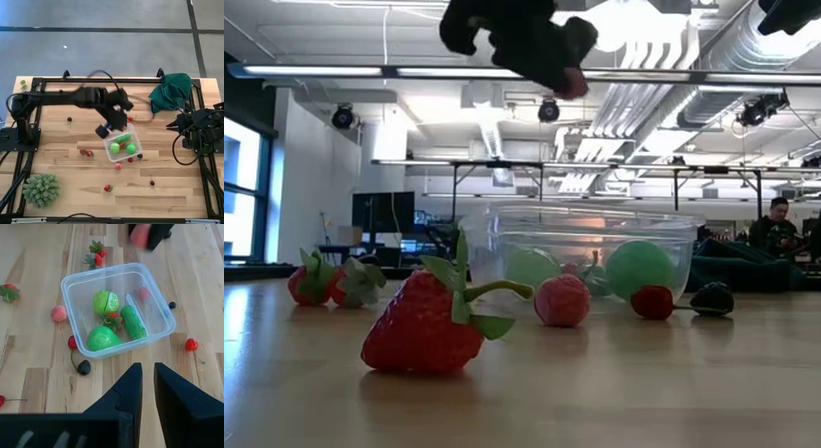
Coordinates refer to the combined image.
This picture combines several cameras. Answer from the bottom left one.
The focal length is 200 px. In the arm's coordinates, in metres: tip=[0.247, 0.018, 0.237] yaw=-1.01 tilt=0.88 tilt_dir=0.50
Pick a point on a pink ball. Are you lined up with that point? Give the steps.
Pink ball: at (58, 313)
Going straight down, the gripper lands at: (122, 424)
Error right in the picture ≈ -0.132 m
Error up in the picture ≈ 0.195 m
Picture right, in the arm's axes = (cos(yaw), sin(yaw)) = (cos(-1.01), sin(-1.01)) = (0.532, -0.847)
Picture up, in the arm's axes = (-sin(yaw), cos(yaw)) = (0.847, 0.532)
Move = error right * picture right + error up * picture up = -0.132 * (0.532, -0.847) + 0.195 * (0.847, 0.532) = (0.095, 0.216) m
Goal = tip + move = (0.247, 0.018) + (0.095, 0.216) = (0.342, 0.234) m
Length of the move = sqrt(0.095^2 + 0.216^2) = 0.236 m
Lined up (within 0.02 m)? 0.236 >= 0.02, so no
